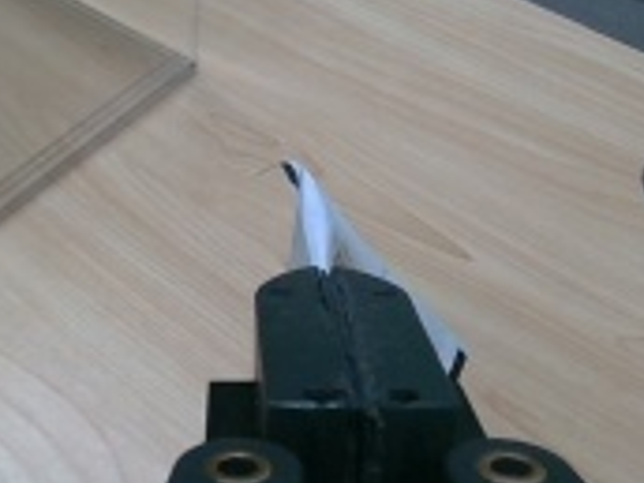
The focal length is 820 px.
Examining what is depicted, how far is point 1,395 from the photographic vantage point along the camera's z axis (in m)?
0.265

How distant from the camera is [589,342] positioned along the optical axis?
31.3 cm

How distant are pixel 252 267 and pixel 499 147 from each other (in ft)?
0.441

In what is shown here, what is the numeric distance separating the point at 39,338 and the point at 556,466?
0.242 meters

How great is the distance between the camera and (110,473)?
0.253 m

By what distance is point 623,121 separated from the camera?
0.402 meters

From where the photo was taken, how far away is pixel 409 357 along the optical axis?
8.8 centimetres

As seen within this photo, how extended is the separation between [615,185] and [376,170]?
0.350 ft

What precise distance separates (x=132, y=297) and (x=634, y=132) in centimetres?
24.8

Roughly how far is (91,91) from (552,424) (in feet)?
0.730

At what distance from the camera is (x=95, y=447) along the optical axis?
25.7 cm

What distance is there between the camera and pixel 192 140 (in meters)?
0.357

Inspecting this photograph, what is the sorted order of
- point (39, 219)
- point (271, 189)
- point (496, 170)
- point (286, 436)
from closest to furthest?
point (286, 436)
point (39, 219)
point (271, 189)
point (496, 170)

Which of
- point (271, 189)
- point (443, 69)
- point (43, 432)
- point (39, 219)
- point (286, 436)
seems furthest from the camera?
point (443, 69)

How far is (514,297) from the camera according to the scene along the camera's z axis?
32.3cm

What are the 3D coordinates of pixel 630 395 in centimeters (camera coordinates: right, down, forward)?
(11.0, 5.6, 30.0)

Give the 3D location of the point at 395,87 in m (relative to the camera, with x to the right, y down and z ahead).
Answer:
(0.034, -0.073, 0.397)

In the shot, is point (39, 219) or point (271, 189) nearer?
point (39, 219)

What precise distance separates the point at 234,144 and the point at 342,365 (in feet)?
0.917

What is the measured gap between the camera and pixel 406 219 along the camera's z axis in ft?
1.122

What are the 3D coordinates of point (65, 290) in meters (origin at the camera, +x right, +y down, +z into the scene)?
(-0.096, 0.018, 0.296)

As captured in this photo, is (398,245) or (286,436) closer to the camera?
(286,436)

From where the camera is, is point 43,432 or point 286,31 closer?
point 43,432
